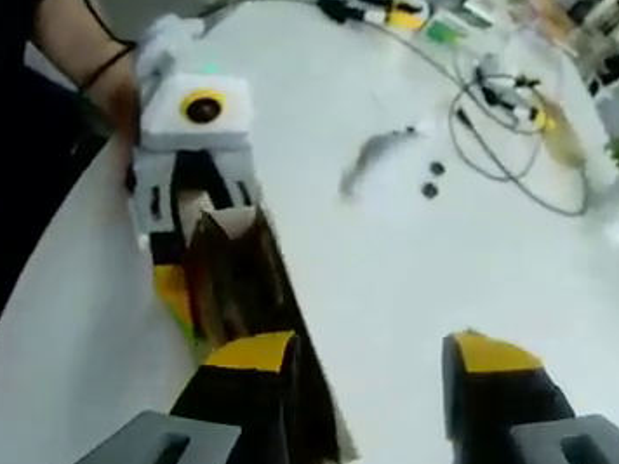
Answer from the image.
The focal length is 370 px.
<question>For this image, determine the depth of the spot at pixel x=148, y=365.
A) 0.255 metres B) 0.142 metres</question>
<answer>A) 0.255 metres</answer>
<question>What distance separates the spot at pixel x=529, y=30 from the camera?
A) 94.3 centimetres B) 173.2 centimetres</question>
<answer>A) 94.3 centimetres</answer>
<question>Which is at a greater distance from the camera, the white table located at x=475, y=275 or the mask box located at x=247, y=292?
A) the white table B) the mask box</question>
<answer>A) the white table</answer>
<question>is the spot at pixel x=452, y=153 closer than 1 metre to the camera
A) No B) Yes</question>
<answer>B) Yes</answer>
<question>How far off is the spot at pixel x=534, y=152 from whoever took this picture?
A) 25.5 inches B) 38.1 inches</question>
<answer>A) 25.5 inches</answer>
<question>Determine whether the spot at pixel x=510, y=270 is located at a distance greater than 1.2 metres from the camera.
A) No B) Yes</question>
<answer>A) No</answer>
